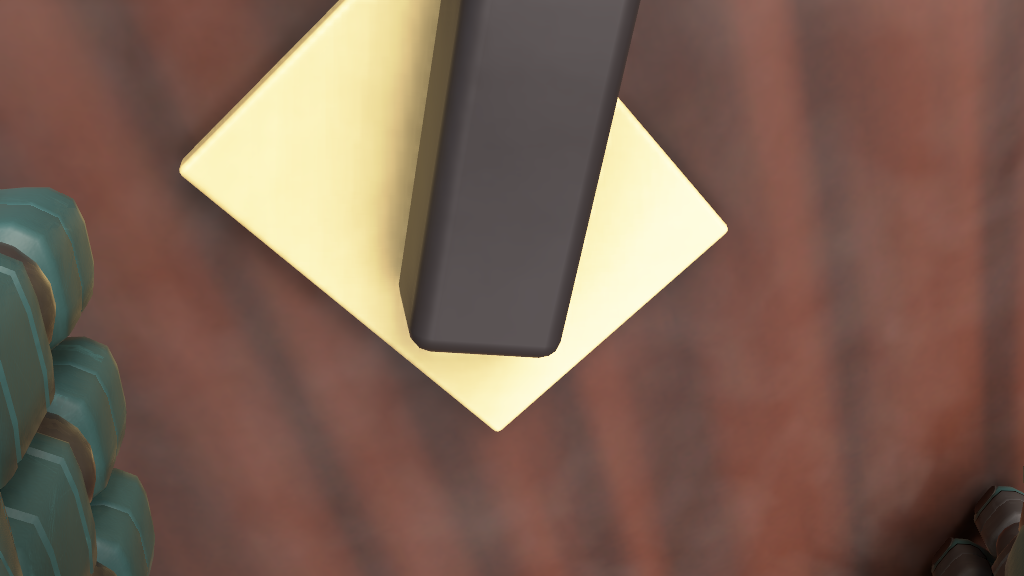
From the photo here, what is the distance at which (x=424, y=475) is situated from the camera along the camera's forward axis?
1.036 ft

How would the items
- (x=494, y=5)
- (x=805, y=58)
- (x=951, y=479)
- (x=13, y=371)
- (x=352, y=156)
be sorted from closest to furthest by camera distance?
(x=13, y=371), (x=494, y=5), (x=352, y=156), (x=805, y=58), (x=951, y=479)

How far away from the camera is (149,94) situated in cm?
24.3

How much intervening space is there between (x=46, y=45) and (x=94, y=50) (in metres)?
0.011

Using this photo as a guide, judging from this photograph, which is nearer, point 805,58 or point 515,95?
point 515,95

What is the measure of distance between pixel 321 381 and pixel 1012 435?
0.895ft

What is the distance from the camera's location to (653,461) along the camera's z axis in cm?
33.5

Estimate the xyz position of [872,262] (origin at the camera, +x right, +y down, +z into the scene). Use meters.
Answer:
(0.124, -0.009, 0.316)

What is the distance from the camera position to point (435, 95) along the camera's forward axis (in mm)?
229

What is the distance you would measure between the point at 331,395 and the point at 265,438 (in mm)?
26

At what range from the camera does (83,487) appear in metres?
0.137

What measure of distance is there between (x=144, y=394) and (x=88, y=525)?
0.152m

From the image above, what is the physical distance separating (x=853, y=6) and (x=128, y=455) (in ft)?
0.854

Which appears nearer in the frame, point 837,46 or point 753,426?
point 837,46

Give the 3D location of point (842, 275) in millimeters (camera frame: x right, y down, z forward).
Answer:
(113, -4, 316)

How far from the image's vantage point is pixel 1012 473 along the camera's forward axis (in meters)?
0.378

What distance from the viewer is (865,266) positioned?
1.037 feet

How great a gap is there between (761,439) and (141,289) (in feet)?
0.722

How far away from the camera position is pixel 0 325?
0.112 meters

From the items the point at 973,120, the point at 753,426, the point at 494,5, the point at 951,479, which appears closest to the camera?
the point at 494,5

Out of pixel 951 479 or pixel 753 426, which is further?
pixel 951 479

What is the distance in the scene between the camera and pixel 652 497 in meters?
0.342

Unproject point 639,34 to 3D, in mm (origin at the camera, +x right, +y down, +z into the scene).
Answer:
(36, -72, 263)
